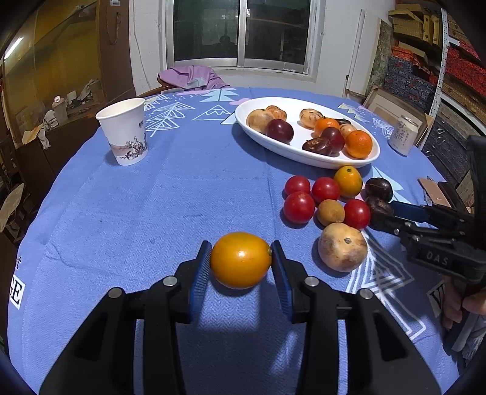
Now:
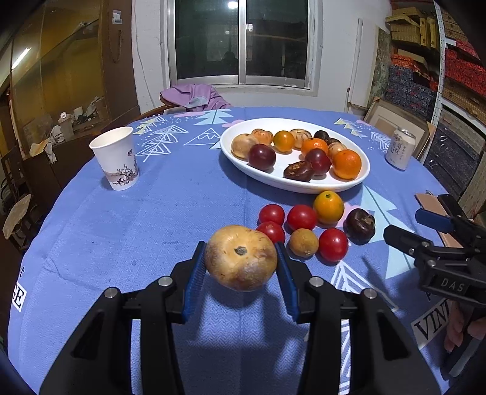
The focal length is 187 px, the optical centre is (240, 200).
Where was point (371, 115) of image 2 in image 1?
[369, 103]
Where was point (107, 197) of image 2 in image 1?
[115, 173]
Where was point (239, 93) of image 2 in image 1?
[237, 76]
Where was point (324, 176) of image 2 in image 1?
[337, 154]
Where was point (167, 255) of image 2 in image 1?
[192, 230]
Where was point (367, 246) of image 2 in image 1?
hidden
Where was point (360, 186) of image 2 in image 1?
[370, 166]
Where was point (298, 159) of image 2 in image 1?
[313, 137]
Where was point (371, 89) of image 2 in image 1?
[370, 78]
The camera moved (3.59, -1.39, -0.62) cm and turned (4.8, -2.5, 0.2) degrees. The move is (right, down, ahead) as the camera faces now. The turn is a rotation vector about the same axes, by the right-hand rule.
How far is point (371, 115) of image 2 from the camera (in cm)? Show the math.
In image 1: (369, 103)
Lens distortion: too large to triangulate
Depth: about 113.4 cm
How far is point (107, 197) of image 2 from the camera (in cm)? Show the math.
In image 1: (115, 173)
Lens distortion: too large to triangulate
Depth: about 23.3 cm
